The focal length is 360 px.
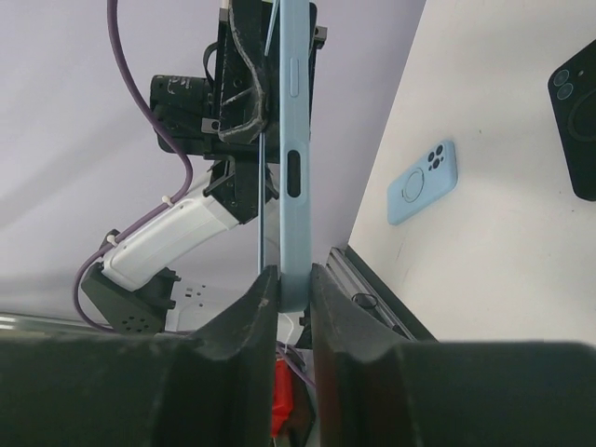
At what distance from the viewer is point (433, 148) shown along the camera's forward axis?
548 millimetres

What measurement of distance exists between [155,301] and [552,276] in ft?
1.455

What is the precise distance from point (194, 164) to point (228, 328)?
73.4 centimetres

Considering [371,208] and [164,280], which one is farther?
[371,208]

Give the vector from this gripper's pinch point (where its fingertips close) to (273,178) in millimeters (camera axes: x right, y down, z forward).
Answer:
(-24, -66, 205)

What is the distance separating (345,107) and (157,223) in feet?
1.790

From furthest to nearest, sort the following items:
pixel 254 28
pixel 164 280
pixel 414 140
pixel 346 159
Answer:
pixel 346 159, pixel 414 140, pixel 164 280, pixel 254 28

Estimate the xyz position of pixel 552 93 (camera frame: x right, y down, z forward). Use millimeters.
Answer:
(261, -139, 370)

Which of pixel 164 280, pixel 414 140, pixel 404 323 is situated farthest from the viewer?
pixel 414 140

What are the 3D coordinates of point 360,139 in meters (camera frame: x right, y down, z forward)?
(0.142, -0.206, 0.837)

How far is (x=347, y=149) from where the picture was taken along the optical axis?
838mm

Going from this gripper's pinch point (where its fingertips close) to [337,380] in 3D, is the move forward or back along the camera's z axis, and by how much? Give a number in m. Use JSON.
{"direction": "back", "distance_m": 0.101}

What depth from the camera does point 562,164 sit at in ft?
1.152

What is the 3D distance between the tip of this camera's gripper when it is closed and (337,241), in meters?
0.764

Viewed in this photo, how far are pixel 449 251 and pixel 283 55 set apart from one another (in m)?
0.409

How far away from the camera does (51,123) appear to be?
689 mm

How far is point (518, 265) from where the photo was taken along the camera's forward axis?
1.230 ft

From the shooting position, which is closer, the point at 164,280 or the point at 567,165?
the point at 567,165

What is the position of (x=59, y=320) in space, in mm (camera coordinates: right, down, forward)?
(-540, 208, 811)

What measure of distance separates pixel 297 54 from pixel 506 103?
1.299 ft

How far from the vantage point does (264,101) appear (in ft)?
0.634

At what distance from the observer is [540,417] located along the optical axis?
0.030 meters

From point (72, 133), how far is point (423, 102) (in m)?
0.662

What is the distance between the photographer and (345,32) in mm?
758

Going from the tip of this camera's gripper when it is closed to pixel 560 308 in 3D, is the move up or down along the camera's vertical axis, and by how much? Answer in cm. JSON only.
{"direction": "down", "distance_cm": 5.5}

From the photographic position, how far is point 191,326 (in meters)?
0.484
